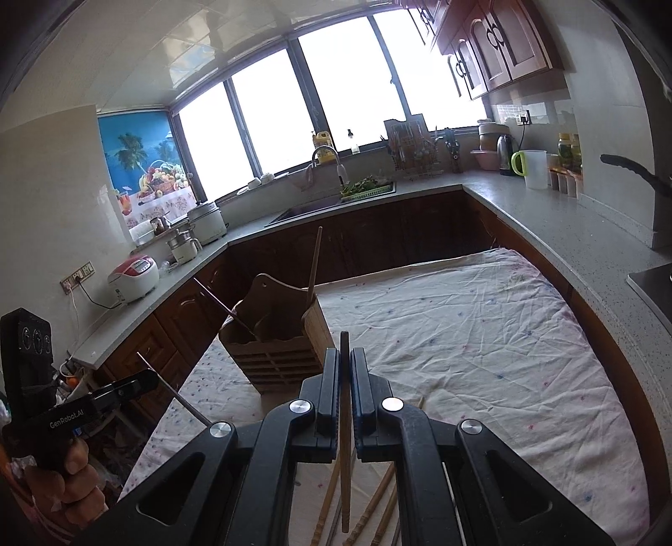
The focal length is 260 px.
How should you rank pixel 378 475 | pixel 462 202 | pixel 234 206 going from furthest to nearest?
1. pixel 234 206
2. pixel 462 202
3. pixel 378 475

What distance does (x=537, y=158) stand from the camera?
0.705 m

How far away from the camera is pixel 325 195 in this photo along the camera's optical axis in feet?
5.877

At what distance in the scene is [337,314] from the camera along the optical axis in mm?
550

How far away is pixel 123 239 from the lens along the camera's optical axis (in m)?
1.241

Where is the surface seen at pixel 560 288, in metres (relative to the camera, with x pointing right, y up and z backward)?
(0.449, -0.001, -0.389)

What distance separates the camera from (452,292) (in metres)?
0.493

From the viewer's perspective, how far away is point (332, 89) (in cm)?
154.9

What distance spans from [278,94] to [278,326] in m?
2.100

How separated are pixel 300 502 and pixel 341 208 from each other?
1.258 m

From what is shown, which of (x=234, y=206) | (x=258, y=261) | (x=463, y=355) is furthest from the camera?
(x=234, y=206)

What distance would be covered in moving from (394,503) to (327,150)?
1.855m

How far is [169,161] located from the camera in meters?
1.766

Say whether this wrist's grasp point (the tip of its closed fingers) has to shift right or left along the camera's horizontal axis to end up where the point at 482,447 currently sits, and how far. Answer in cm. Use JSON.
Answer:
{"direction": "right", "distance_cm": 3.9}

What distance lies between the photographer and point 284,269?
1.556 metres

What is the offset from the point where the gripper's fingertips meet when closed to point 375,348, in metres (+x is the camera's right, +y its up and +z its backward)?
(0.056, -0.065, -0.299)

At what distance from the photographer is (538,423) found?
0.208 metres

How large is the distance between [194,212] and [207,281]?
71.3 centimetres

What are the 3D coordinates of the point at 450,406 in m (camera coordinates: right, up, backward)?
(0.140, -0.152, -0.287)

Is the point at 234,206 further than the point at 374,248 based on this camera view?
Yes

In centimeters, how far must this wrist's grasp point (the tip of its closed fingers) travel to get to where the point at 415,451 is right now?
7.5

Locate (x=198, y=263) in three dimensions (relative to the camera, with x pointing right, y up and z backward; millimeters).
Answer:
(-796, 136, -1285)

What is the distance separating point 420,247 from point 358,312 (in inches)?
36.31

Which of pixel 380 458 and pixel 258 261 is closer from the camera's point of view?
pixel 380 458

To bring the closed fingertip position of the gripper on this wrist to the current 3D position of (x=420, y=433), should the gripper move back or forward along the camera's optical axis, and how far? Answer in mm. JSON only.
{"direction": "back", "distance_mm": 65}

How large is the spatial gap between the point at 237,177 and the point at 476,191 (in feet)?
6.463

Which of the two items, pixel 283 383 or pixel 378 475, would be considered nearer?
pixel 378 475
